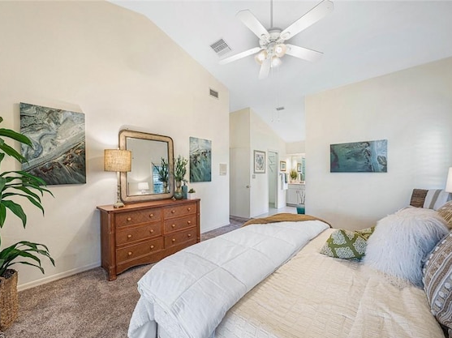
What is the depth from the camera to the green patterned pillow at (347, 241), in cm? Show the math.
Edges: (320, 253), (374, 227)
Physical size across the line of sight ≈ 43.1 cm
Size in the image = √((374 - 320)² + (253 - 227)²) = 60 px
Focal length ≈ 190 px
Distance = focal length × physical size / size in the image = 190 × 43.1 / 60 = 136.5 cm
